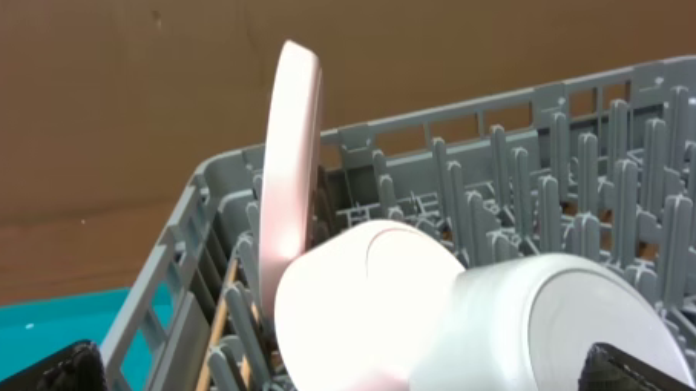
- the spot at (635, 209) depth estimate: 0.339 m
- farther target (the spot at (181, 368), the bowls at (468, 341)): the spot at (181, 368)
- distance camera to the spot at (94, 111): 0.615 m
- the spot at (124, 193) to the bowls at (468, 341) dist: 0.597 m
- the spot at (124, 193) range from camera: 0.668 m
- additional distance the spot at (256, 108) beyond the spot at (410, 255): 0.359 m
